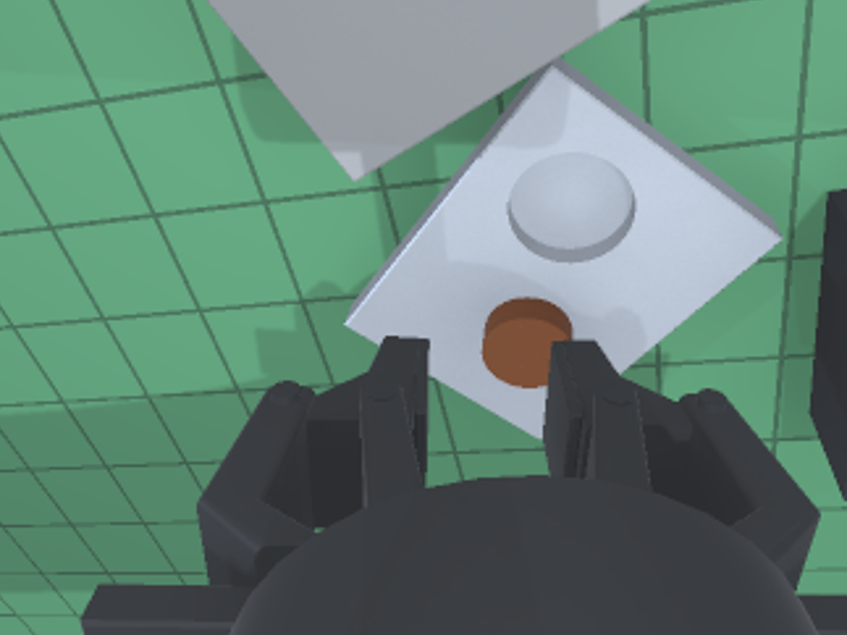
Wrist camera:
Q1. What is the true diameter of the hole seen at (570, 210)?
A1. 26 mm

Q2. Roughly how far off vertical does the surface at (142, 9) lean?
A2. 90 deg

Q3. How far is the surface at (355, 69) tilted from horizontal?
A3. 0 deg

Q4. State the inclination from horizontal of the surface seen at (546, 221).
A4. 0 deg

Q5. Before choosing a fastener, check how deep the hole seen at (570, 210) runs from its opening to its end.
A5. 6 mm

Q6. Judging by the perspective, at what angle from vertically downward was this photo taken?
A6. 39 deg

